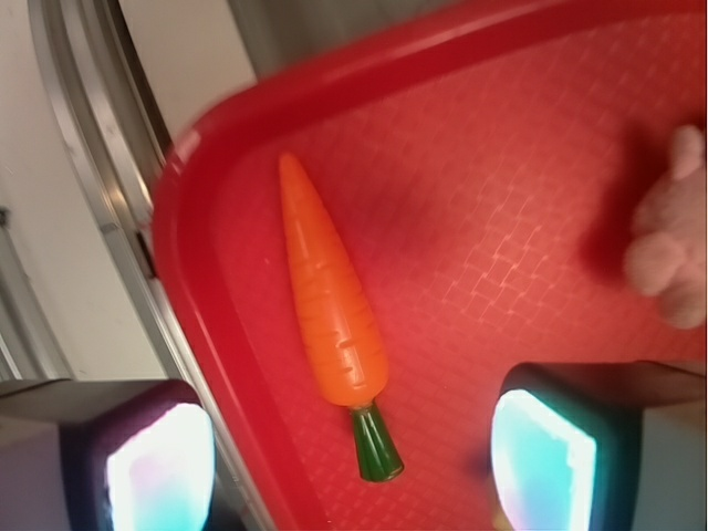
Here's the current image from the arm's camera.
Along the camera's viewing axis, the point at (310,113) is 13 cm out.
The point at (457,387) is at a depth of 16 cm.
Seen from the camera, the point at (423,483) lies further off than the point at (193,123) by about 5 cm.
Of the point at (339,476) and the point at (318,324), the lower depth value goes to the point at (318,324).
